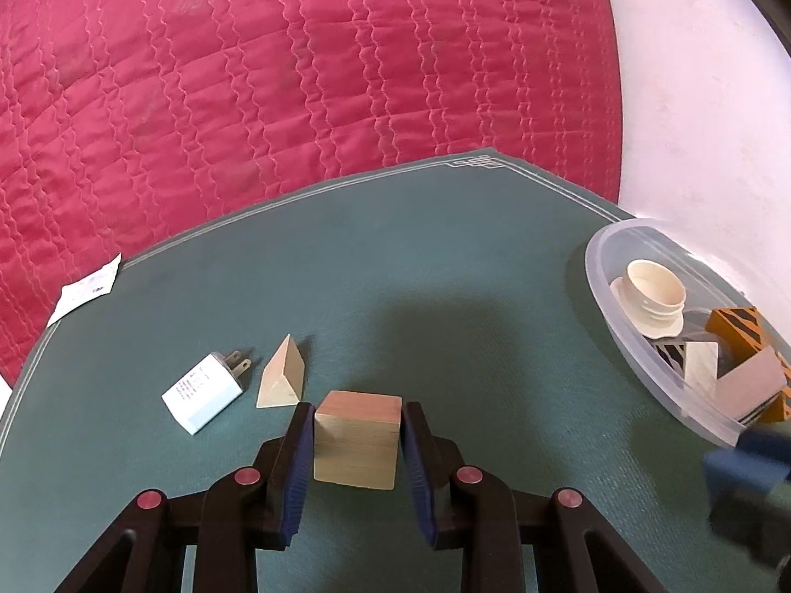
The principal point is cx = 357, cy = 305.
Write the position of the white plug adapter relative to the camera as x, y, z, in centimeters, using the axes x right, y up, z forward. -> (-8.9, -3.9, 17.2)
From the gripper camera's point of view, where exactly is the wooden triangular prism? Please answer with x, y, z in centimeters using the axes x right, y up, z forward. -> (-4.1, -2.6, 17.1)
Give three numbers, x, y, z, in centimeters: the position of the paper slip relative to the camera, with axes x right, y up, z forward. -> (-40.9, 5.0, 37.5)
